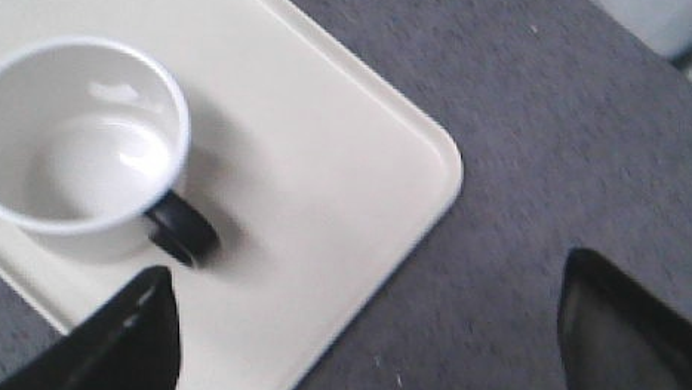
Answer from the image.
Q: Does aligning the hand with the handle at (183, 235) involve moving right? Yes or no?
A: no
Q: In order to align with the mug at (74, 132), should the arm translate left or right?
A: Left, no doubt.
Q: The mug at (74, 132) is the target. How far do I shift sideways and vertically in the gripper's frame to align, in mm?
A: Move 164 mm to the left and 79 mm down.
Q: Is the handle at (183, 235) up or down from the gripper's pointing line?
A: Move down.
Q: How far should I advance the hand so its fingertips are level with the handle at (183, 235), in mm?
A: About 190 mm along the axis.
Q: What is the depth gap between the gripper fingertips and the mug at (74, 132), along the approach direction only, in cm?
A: Around 27.3 cm to go.
